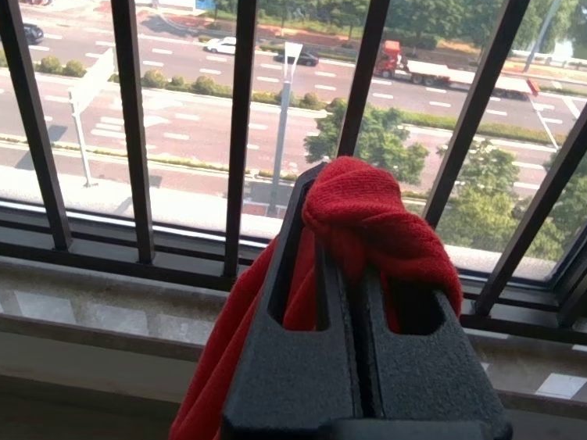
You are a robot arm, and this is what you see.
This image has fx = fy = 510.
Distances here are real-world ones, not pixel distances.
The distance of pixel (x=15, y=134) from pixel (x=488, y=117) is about 65.3 cm.
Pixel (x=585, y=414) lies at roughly 80.7 cm from the camera.
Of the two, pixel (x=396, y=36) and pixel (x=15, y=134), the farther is pixel (x=15, y=134).
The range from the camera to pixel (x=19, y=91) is 62.3 cm.
